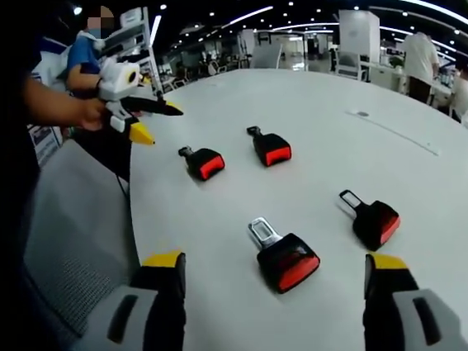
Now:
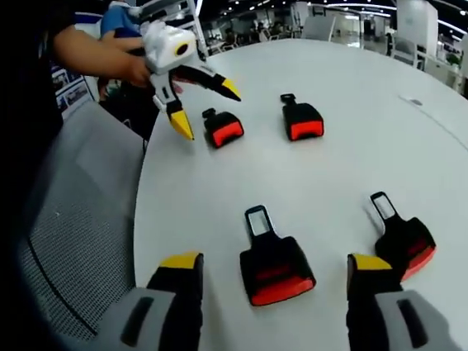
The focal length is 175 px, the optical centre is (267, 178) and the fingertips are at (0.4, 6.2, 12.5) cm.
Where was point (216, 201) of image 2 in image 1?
[217, 222]
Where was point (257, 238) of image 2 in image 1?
[264, 242]
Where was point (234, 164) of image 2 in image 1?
[224, 192]
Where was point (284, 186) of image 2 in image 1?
[271, 201]
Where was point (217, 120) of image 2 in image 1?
[198, 157]
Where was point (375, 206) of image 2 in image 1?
[344, 200]
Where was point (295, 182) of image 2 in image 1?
[279, 196]
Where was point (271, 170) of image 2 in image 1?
[256, 191]
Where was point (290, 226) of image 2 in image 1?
[285, 228]
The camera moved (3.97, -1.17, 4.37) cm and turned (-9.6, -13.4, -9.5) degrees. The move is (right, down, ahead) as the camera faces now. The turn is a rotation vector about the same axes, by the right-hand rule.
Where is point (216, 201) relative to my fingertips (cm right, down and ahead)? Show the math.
Same point in image 1: (217, 222)
Lens distortion: small
Without the rotation = (217, 222) rotated by (9.6, 13.4, 9.5) degrees = (256, 186)
Parallax in x = 256 - 216 = 40 px
Pixels from centre = 256 - 267 = -11 px
Depth = (focal length * move right - pixels from centre * move ahead) / parallax = (175 * 3.97 - (-11) * 4.37) / 40 = (694.75 - (-48.07)) / 40 = 742.82 / 40 = 18.6 cm
Right of the camera ~ -5.6 cm
Down from the camera ~ 2.5 cm
From the fingertips = (right, down, depth) - fingertips = (-5.6, 2.5, 18.6) - (0.4, 6.2, 12.5) = (-6.0, -3.7, 6.1) cm
Would closing now pinch that exact spot? no
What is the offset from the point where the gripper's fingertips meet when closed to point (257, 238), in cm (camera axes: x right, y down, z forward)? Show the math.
Same point in image 1: (264, 242)
Lens distortion: small
Without the rotation = (264, 242) rotated by (9.6, 13.4, 9.5) degrees = (297, 213)
Parallax in x = 297 - 257 = 40 px
Pixels from centre = 297 - 267 = 30 px
Depth = (focal length * move right - pixels from centre * move ahead) / parallax = (175 * 3.97 - 30 * 4.37) / 40 = (694.75 - 131.1) / 40 = 563.65 / 40 = 14.1 cm
Right of the camera ~ -0.9 cm
Down from the camera ~ 5.0 cm
From the fingertips = (right, down, depth) - fingertips = (-0.9, 5.0, 14.1) - (0.4, 6.2, 12.5) = (-1.3, -1.2, 1.6) cm
Would closing now pinch that exact spot? no
